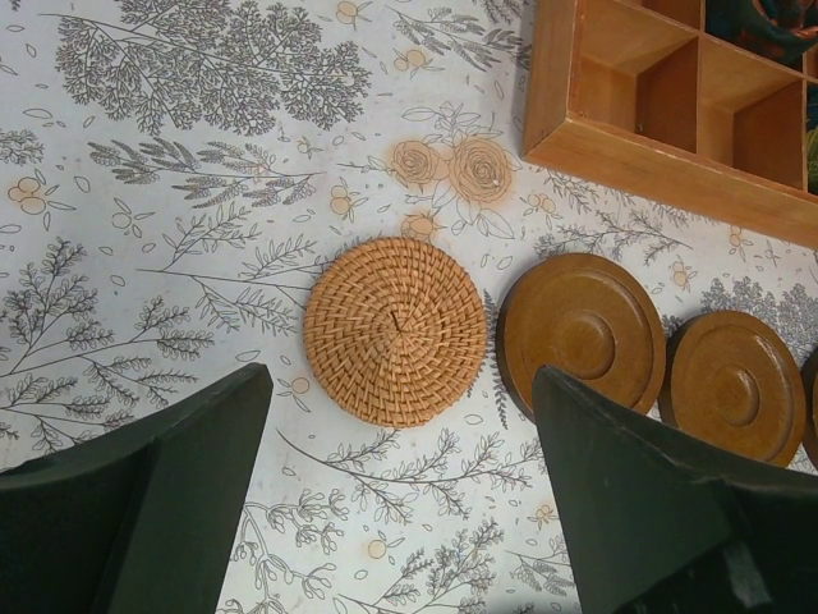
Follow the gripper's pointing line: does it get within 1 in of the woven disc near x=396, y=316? no
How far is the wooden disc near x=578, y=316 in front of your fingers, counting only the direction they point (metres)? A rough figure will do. 0.10 m
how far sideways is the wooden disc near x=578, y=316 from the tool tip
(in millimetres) 102 mm to the right
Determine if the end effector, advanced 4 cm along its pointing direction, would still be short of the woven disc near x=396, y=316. yes
